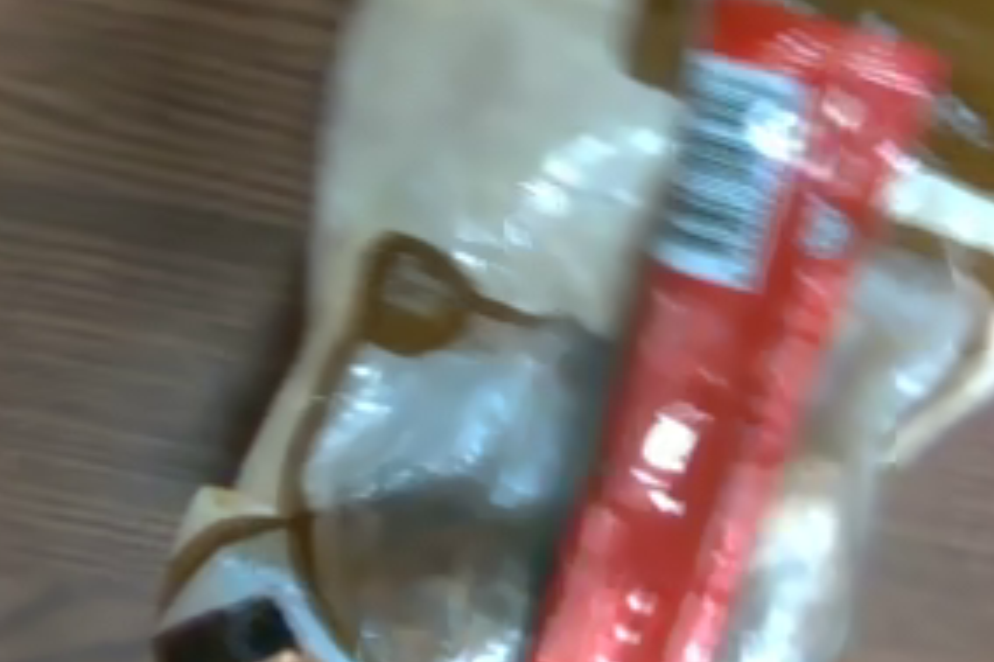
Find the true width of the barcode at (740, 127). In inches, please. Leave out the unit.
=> 0.6
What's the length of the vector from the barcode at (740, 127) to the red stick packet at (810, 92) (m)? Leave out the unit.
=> 0.011
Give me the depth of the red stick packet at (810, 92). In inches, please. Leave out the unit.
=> 6.5
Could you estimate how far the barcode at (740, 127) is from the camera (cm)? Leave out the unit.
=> 16.8
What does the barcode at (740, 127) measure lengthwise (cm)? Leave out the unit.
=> 3.3
